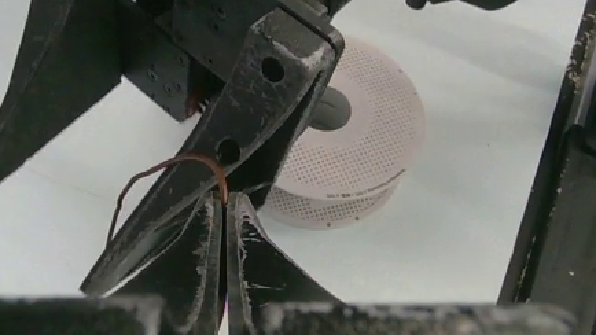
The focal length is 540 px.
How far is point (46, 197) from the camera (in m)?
0.526
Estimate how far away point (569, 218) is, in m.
0.538
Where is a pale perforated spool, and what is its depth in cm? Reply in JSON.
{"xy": [341, 173], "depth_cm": 48.3}
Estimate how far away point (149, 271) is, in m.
0.092
